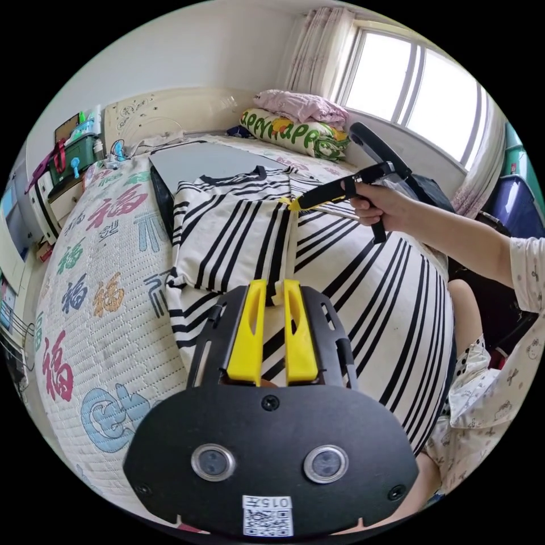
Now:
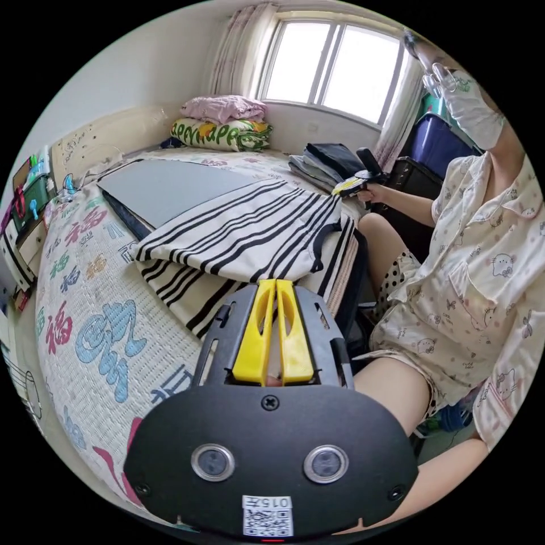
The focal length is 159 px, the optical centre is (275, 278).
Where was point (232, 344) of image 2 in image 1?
moved
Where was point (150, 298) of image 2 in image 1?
hidden
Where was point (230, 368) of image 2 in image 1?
on the gripper
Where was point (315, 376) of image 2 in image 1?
on the gripper
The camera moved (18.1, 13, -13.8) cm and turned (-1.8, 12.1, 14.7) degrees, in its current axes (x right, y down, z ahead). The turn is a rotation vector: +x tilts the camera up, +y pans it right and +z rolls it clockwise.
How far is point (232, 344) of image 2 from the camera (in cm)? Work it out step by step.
Same point in image 1: it moved, so can't triangulate
Depth by eye ≈ 7.2 cm
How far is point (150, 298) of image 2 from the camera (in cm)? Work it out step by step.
Same point in image 1: hidden, so can't triangulate
Depth by eye ≈ 25.9 cm
